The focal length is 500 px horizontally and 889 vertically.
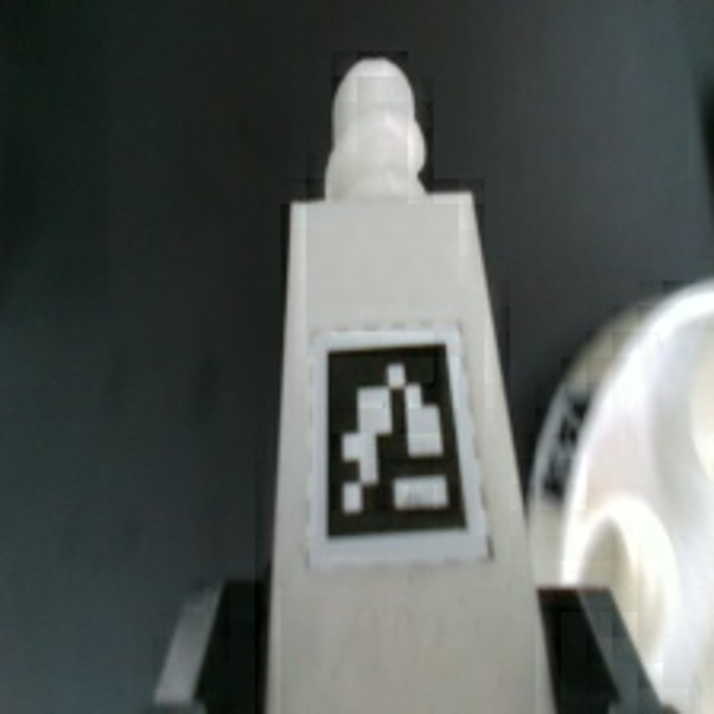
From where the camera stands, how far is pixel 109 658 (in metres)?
0.17

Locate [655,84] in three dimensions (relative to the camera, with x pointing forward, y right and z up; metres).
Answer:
(0.180, 0.105, 0.054)

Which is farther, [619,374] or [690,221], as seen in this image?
[690,221]

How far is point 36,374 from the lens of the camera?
0.17 m

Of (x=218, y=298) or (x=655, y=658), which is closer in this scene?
(x=655, y=658)

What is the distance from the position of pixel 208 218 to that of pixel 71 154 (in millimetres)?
49

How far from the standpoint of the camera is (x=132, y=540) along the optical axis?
171mm

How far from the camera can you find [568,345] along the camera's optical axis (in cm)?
17.6

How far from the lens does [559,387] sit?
0.17 meters

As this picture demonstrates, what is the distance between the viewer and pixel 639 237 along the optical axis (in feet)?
0.58

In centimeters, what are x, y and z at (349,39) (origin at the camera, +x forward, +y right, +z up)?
(17.9, -0.5, 6.2)

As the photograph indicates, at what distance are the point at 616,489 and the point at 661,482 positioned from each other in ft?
0.05

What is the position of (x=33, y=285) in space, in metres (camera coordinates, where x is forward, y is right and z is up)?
(0.174, -0.113, 0.013)

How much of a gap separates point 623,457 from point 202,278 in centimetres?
14.3

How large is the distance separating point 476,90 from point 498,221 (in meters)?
0.03

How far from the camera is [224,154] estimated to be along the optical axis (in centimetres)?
17.7

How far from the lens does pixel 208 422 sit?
0.17 meters

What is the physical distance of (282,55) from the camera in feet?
0.59

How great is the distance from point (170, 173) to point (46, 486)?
0.07 metres

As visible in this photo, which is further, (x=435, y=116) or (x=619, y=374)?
(x=435, y=116)
